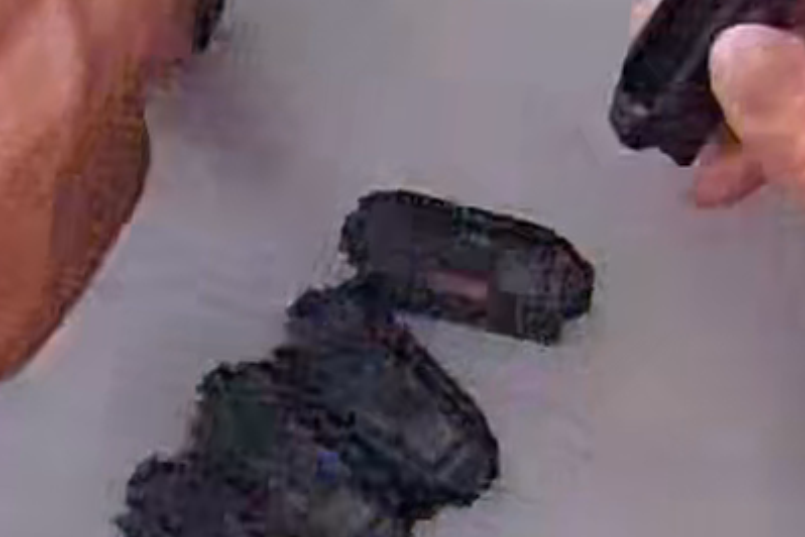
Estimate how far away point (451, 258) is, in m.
0.314
